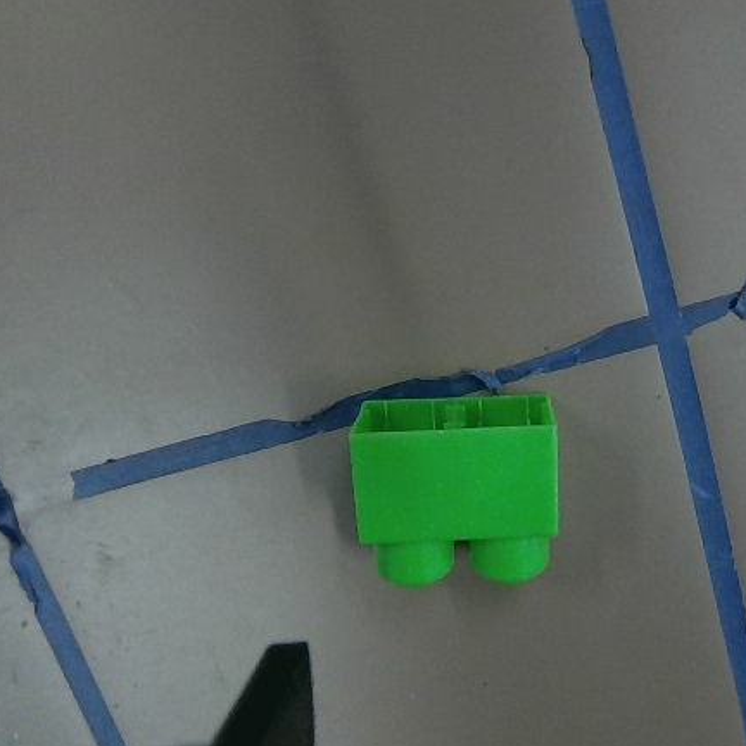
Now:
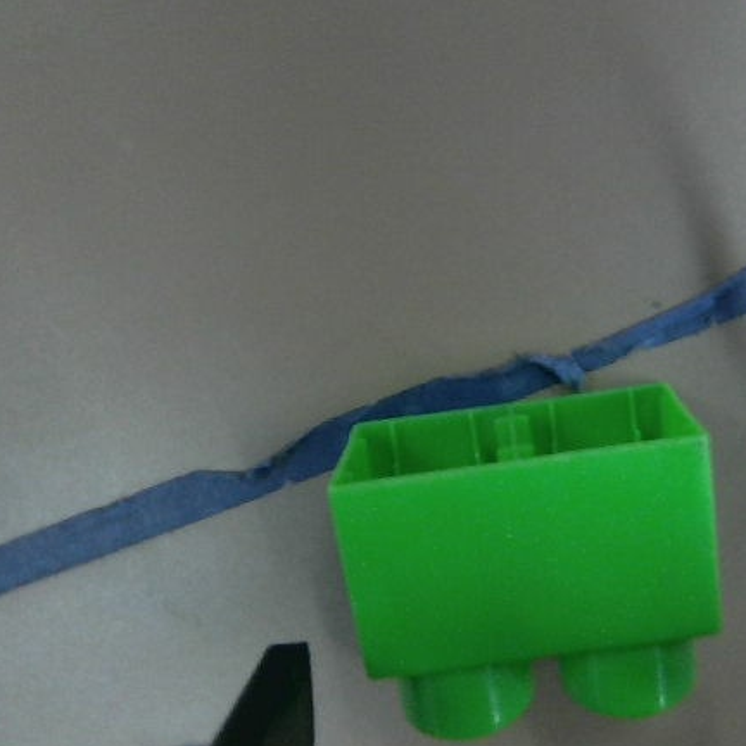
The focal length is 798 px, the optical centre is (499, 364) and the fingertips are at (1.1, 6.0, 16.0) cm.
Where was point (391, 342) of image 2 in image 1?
[389, 355]
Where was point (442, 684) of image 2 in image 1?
[399, 550]
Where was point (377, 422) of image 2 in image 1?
[377, 401]
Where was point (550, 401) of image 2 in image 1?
[479, 398]
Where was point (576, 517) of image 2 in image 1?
[483, 463]
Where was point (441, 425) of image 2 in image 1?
[414, 406]
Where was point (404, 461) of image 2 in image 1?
[391, 424]
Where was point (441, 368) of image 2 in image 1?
[417, 373]
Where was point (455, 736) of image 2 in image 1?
[403, 583]
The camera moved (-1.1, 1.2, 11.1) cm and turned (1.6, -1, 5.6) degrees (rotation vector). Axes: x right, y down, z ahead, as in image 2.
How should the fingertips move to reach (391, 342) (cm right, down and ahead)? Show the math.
Same point in image 1: (389, 355)
Lens distortion: small
Corrected for the turn = (389, 355) rotated by (-1.6, 1, -5.6) degrees = (404, 387)
Shift in y = 387 − 342 = 45 px
Pixels from centre = 387 − 364 = 23 px
Depth = (focal length × move down − pixels from centre × move ahead) / shift = (798 × 1.2 − 23 × 11.1) / 45 = (957.6 − 255.3) / 45 = 702.3 / 45 = 15.6 cm
Right of the camera = (x − centre x) × depth / focal length = (391 − 499) × 15.6 / 798 = -2.1 cm
Down from the camera = (y − centre y) × depth / focal length = (342 − 364) × 15.6 / 798 = -0.4 cm
From the fingertips = (right, down, depth) − fingertips = (-2.1, -0.4, 15.6) − (1.1, 6.0, 16.0) = (-3.2, -6.4, -0.4) cm
Between the fingers? no
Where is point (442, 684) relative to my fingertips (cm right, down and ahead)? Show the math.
Same point in image 1: (399, 550)
Lens distortion: small
Corrected for the turn = (399, 550) rotated by (-1.6, 1, -5.6) degrees = (432, 582)
Shift in y = 582 − 684 = -102 px
Pixels from centre = 582 − 364 = 218 px
Depth = (focal length × move down − pixels from centre × move ahead) / shift = (798 × 1.2 − 218 × 11.1) / (-102) = (957.6 − 2419.8) / (-102) = -1462.2 / (-102) = 14.3 cm
Right of the camera = (x − centre x) × depth / focal length = (442 − 499) × 14.3 / 798 = -1.0 cm
Down from the camera = (y − centre y) × depth / focal length = (684 − 364) × 14.3 / 798 = 5.7 cm
From the fingertips = (right, down, depth) − fingertips = (-1.0, 5.7, 14.3) − (1.1, 6.0, 16.0) = (-2.1, -0.3, -1.7) cm
Between the fingers? maybe
